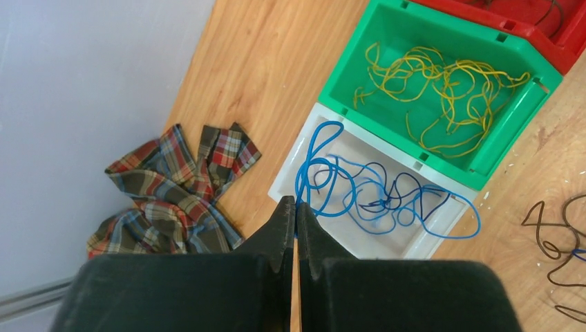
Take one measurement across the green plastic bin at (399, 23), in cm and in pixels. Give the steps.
Physical size ≈ 18.1 cm
Opposite edges: (352, 36), (524, 128)
Apparent size = √((524 - 352)² + (128 - 36)²) = 195 px
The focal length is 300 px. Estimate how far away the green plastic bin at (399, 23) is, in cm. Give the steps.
Depth = focal length · physical size / apparent size = 300 · 18.1 / 195 = 27.8 cm
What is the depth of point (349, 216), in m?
0.379
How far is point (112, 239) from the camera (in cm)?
51.2
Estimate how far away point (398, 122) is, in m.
0.349
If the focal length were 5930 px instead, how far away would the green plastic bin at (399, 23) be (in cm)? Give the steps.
Depth = focal length · physical size / apparent size = 5930 · 18.1 / 195 = 550.4 cm
